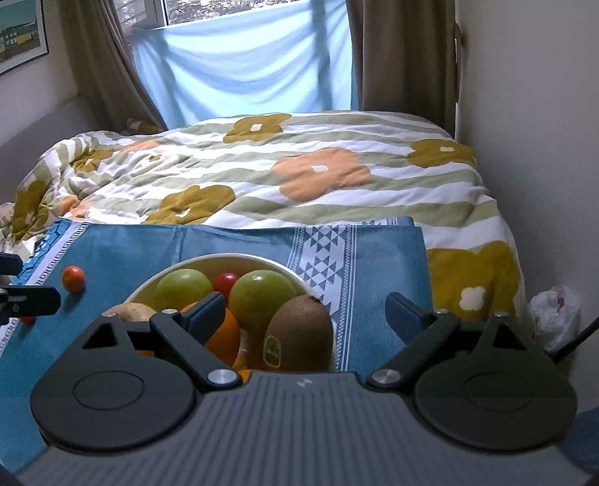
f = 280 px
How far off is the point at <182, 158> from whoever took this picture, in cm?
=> 100.7 cm.
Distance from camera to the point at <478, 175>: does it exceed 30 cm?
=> Yes.
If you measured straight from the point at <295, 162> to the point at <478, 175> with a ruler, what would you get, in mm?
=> 545 mm.
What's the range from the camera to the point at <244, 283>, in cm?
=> 20.4 cm.
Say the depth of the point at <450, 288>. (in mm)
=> 434 mm.
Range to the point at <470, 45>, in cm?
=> 80.8 cm.
